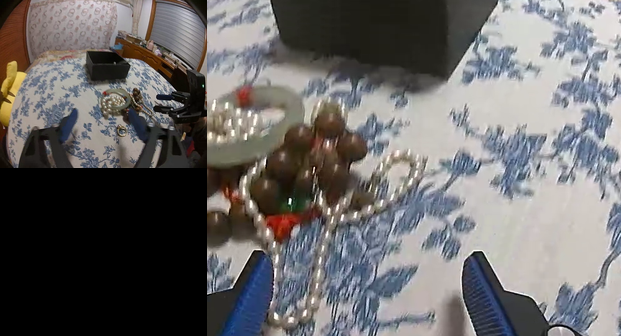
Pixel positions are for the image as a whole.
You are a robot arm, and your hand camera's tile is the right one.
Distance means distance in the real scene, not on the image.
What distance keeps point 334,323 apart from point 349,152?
71 millimetres

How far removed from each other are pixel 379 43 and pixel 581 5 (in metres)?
0.196

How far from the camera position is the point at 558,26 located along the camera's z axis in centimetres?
26.7

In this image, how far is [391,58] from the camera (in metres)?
0.228

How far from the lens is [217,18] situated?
1.045ft

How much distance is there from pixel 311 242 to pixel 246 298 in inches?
2.43

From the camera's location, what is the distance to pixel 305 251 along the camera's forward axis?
0.490ft

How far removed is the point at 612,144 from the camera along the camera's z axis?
0.598ft

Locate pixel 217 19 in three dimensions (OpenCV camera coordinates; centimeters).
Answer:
(-18.6, -14.6, 31.6)

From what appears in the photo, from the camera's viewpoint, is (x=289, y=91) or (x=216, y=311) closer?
(x=216, y=311)

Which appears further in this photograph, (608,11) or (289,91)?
(608,11)

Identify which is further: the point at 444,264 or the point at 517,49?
the point at 517,49

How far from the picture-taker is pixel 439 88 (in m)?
0.217

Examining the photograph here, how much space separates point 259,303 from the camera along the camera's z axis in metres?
0.101

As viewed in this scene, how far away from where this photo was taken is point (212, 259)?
0.146m

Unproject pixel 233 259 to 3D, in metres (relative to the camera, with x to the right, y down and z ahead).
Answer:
(-0.076, 0.040, 0.146)

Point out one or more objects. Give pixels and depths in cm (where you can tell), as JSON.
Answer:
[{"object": "blue-flowered bedspread", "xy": [588, 193], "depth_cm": 16.3}, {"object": "thin pearl strand", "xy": [317, 282]}]

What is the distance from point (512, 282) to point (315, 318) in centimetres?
7.5
